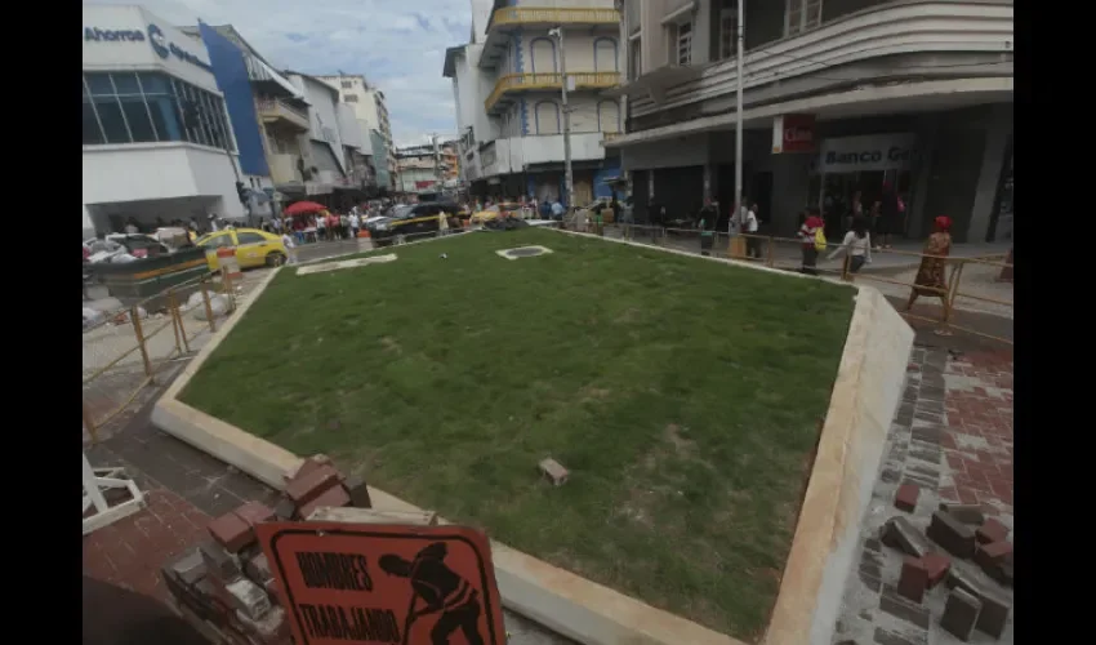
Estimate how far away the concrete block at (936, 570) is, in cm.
380.7
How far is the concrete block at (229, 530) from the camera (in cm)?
349.4
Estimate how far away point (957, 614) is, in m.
3.414
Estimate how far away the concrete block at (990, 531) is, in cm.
405.9
